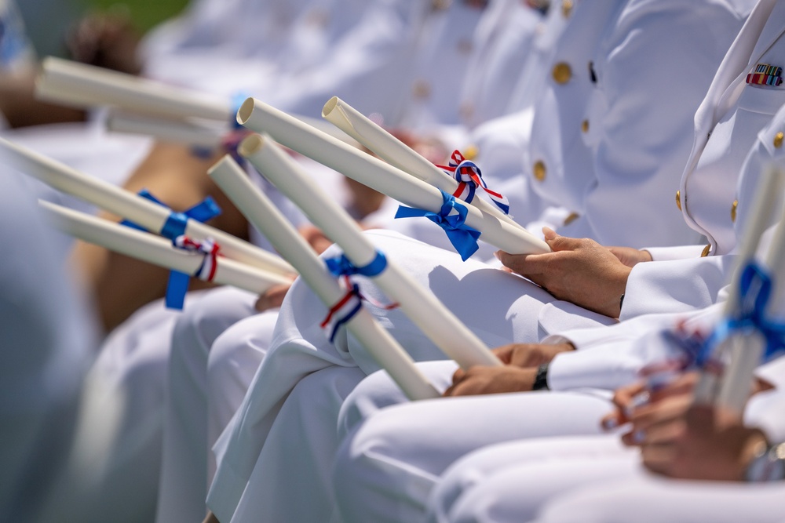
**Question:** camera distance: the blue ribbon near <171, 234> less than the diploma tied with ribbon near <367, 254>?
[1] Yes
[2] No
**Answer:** [2]

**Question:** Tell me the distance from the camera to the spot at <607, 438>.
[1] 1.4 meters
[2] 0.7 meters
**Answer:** [1]

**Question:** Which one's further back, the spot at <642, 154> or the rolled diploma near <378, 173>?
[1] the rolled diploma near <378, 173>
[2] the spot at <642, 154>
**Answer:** [2]

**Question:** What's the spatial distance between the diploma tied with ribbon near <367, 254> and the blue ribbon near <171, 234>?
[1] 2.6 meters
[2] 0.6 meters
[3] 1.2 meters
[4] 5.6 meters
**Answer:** [2]

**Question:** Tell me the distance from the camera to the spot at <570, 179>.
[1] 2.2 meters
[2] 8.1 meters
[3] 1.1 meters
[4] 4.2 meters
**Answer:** [1]

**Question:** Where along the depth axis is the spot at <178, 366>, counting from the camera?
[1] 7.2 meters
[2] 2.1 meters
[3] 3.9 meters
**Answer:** [2]

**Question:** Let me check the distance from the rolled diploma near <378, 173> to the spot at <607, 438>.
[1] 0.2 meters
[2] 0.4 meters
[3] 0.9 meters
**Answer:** [2]

